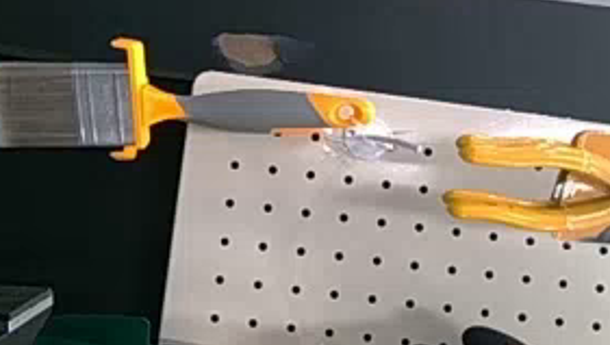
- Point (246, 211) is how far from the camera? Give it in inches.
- ~14.1 inches
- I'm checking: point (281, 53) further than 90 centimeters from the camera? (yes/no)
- no
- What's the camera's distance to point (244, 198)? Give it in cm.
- ~35.8 centimeters
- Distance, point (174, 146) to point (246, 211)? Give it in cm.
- ~9.1 centimeters
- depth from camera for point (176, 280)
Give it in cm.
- ~35.6 centimeters
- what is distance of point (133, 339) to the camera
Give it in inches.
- ~13.1 inches
